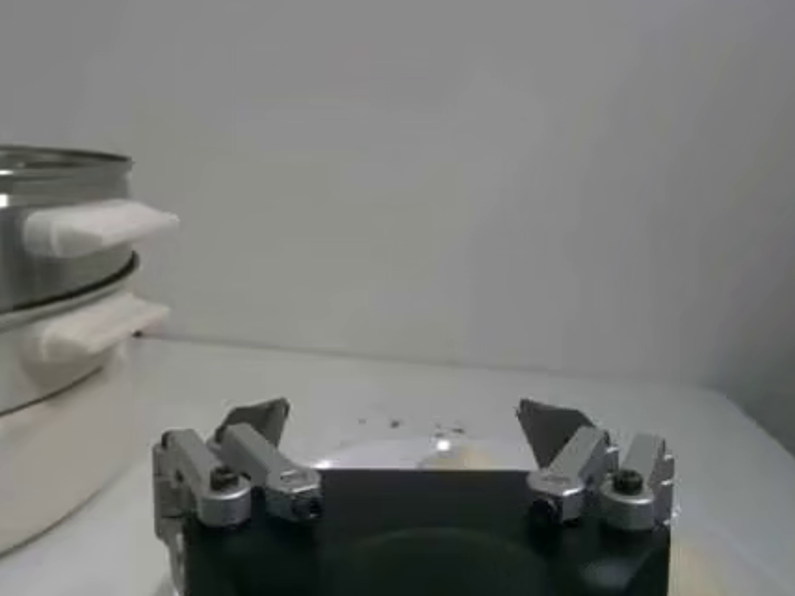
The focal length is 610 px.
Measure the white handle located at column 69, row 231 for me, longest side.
3.6 inches
